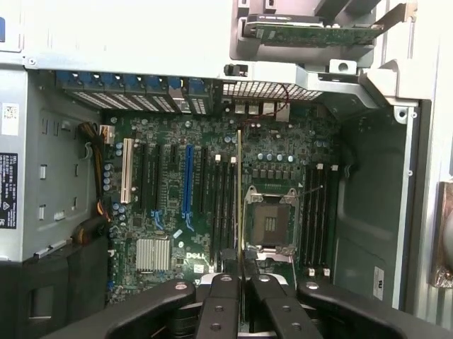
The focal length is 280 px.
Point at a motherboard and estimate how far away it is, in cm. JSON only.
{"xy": [173, 173], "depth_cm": 38.2}
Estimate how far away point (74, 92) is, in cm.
28.4
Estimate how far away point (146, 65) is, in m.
0.227
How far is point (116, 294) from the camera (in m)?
0.378
